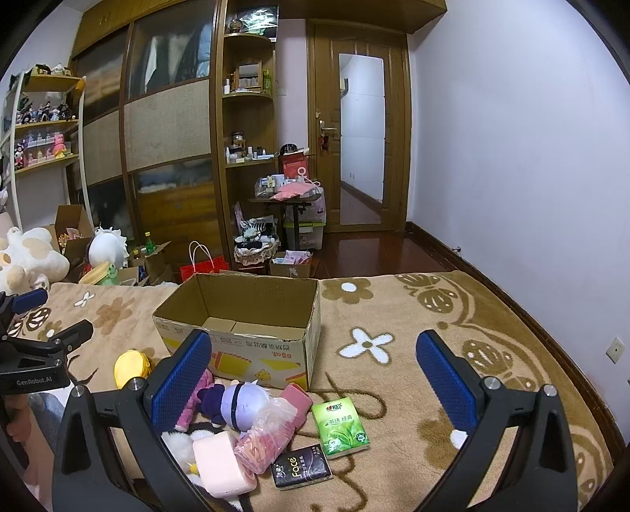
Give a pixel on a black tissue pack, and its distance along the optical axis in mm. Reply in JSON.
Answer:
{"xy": [301, 467], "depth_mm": 196}

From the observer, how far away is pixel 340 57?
1.503 m

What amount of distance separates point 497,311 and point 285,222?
146.1 cm

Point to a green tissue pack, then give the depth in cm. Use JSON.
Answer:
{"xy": [341, 427], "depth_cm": 23.5}

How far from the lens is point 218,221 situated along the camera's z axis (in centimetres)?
140.1

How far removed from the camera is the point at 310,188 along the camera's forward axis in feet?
4.168

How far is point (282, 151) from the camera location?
167.9 cm

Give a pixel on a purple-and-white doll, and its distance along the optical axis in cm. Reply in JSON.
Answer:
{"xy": [236, 404], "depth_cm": 25.0}

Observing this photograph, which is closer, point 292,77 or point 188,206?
point 188,206

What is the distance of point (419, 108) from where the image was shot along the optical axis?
66.11 inches

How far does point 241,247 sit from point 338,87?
151.3 centimetres

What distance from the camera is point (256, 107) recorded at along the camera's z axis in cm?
133.9

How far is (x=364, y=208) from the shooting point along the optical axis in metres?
2.167

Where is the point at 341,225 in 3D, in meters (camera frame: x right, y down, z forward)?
(0.244, -0.324, 2.161)

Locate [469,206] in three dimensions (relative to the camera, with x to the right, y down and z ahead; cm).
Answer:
(102.8, -36.5, 135.1)

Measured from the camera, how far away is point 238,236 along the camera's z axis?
59.61 inches

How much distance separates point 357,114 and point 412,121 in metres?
0.510

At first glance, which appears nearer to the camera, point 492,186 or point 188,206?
point 492,186

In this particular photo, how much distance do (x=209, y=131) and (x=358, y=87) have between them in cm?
132.0

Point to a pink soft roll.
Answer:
(223, 463)

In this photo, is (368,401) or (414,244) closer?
(368,401)
